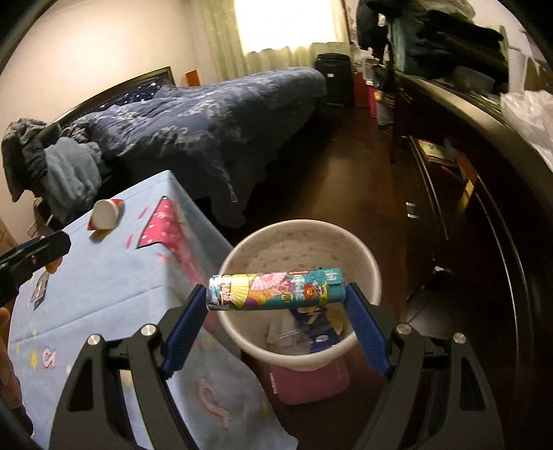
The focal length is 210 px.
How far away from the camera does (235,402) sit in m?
0.192

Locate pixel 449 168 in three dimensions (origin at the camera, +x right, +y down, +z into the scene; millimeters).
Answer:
(568, -204, 507)

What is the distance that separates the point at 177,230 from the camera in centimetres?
31.0

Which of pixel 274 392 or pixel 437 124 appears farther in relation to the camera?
pixel 437 124

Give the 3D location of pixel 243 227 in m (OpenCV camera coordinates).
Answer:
(-0.156, -0.011, 0.964)

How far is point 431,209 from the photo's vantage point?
0.436 m

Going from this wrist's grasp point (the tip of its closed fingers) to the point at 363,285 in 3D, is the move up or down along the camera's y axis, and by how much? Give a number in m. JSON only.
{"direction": "down", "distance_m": 0.042}

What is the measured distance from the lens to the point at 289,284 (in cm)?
11.5

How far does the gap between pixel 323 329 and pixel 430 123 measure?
840 mm

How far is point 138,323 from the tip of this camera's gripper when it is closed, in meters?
0.149

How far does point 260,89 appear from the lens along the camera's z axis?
755mm

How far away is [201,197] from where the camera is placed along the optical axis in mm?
792

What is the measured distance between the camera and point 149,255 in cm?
22.4

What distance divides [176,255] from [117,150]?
2.505 feet

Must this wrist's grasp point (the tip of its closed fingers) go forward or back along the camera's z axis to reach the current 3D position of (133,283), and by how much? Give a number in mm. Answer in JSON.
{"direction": "forward", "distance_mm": 67}

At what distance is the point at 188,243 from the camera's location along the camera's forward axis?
1.195ft

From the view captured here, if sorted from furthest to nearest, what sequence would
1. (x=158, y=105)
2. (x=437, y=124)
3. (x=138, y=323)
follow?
(x=158, y=105), (x=437, y=124), (x=138, y=323)

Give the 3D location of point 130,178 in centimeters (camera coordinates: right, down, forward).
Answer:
(-65.4, -22.9, 76.4)

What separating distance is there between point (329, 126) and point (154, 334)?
6.850 feet

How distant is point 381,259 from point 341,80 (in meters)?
2.345

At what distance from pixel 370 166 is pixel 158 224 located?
1283 millimetres

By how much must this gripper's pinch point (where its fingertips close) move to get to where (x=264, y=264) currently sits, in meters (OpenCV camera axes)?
(-0.023, 0.026, 0.249)

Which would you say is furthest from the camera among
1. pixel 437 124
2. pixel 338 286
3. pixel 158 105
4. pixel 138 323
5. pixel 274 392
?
pixel 158 105

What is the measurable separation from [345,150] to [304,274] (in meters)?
1.493

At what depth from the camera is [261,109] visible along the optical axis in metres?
0.777

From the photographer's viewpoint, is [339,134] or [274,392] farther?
[339,134]

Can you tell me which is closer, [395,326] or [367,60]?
[395,326]
